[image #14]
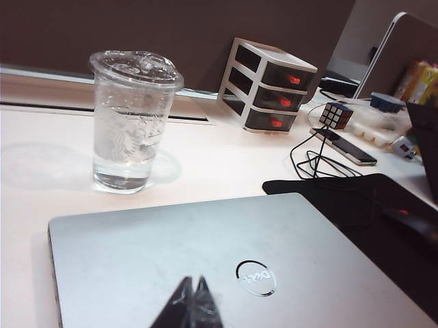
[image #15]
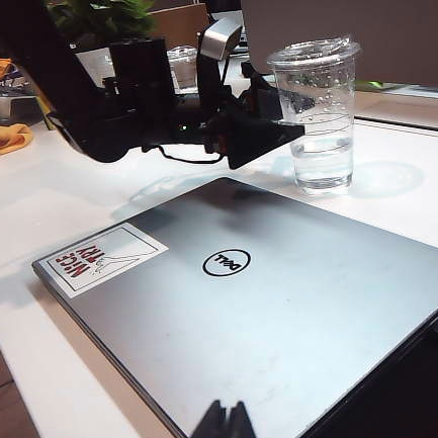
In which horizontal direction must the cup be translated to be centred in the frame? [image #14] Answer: Right.
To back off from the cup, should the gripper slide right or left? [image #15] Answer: Left.
